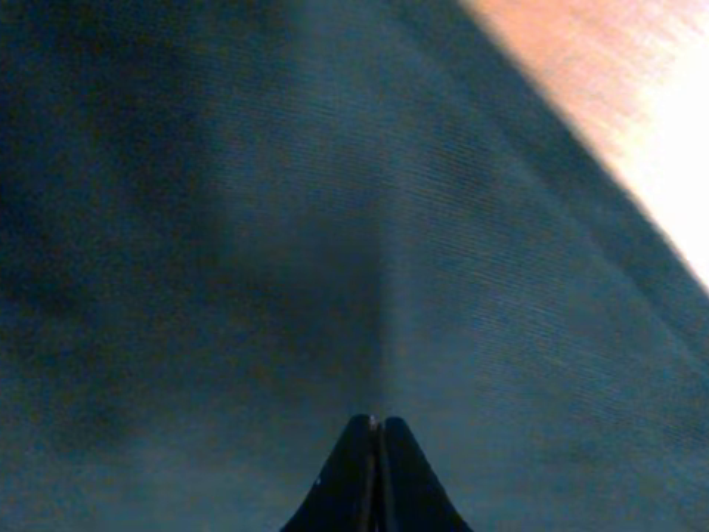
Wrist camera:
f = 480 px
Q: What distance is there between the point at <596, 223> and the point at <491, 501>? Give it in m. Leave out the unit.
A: 0.08
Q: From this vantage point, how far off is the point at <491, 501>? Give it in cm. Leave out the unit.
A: 12
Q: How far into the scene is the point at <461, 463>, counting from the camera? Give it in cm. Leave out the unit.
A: 12
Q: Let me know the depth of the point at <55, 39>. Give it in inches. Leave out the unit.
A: 4
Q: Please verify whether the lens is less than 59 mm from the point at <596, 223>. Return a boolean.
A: false
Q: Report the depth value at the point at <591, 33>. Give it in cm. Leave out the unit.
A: 8
